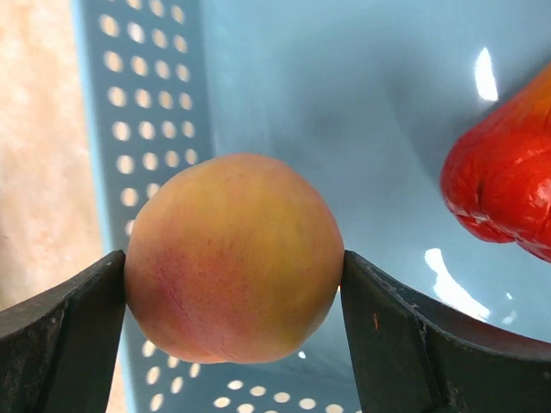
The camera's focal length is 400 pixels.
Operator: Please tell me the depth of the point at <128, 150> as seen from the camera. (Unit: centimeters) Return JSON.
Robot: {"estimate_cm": 17.6}
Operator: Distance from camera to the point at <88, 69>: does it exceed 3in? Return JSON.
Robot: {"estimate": true}
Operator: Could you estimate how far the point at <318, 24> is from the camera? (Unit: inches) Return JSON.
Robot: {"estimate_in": 7.7}
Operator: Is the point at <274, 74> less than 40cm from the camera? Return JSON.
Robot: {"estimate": true}
